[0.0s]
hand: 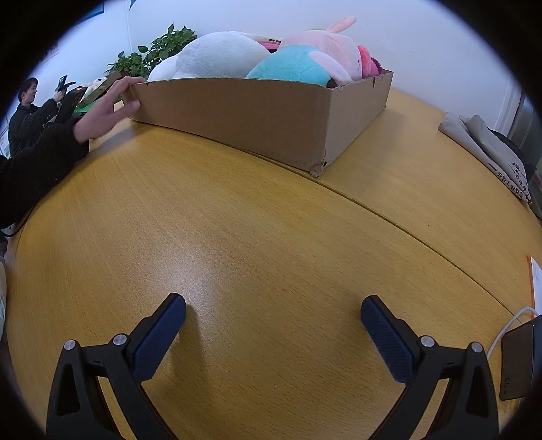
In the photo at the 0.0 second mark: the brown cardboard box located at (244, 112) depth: 16 centimetres
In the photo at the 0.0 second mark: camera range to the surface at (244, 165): 19 centimetres
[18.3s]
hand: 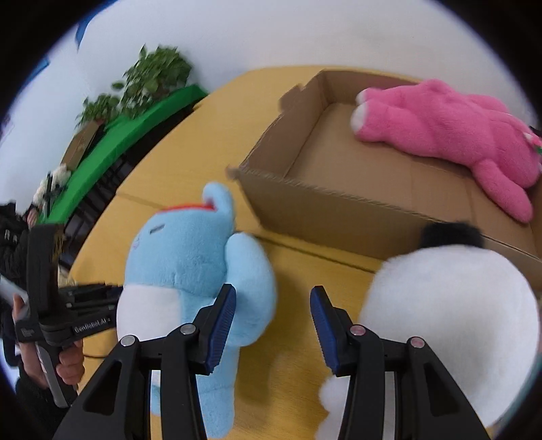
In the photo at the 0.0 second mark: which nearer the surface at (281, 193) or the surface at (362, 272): the surface at (362, 272)
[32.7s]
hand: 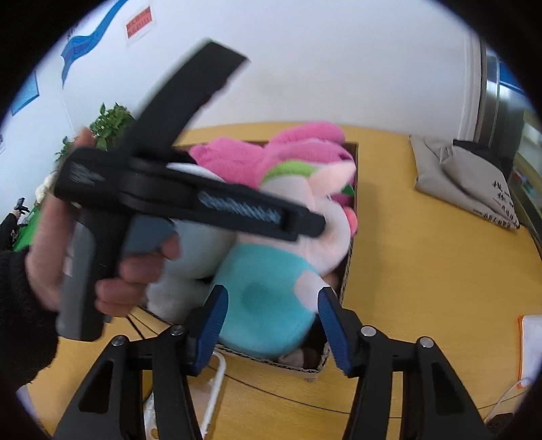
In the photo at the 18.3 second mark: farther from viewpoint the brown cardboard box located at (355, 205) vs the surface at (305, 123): the surface at (305, 123)
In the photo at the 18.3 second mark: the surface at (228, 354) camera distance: 11 centimetres
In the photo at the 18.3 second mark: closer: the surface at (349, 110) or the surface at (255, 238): the surface at (255, 238)
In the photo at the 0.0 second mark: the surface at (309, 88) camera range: 12 centimetres
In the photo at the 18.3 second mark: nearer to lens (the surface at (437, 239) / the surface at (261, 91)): the surface at (437, 239)
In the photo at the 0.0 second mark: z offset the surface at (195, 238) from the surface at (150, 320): 6 centimetres
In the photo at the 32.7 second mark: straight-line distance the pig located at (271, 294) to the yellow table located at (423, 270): 23 centimetres
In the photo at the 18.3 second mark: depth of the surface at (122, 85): 67 centimetres
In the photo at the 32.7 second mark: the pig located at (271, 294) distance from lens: 14 centimetres
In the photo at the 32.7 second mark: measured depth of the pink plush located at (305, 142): 23 centimetres
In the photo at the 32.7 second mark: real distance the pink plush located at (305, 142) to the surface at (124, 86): 132 centimetres
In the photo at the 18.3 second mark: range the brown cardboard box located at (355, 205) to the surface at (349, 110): 31 centimetres
